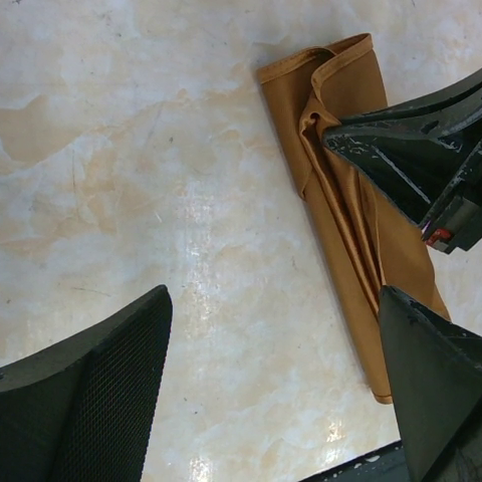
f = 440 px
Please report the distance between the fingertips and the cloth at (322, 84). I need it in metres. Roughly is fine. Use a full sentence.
The Euclidean distance from the gripper fingertips to the cloth is 0.16 metres.
